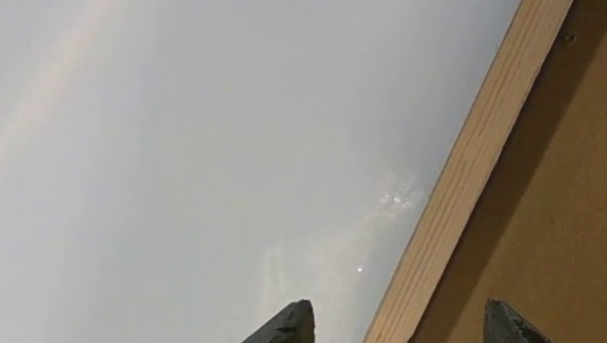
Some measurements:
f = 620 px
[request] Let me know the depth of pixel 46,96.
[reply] It's roughly 277 mm from the lens.
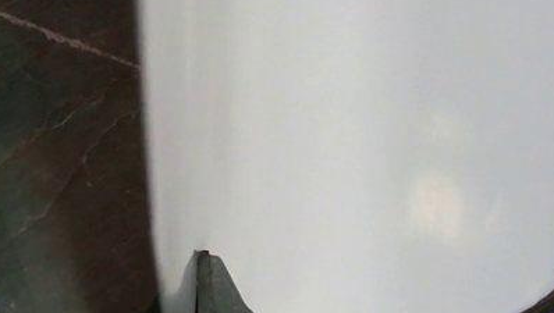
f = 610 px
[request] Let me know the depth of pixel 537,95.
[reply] It's roughly 284 mm from the lens.
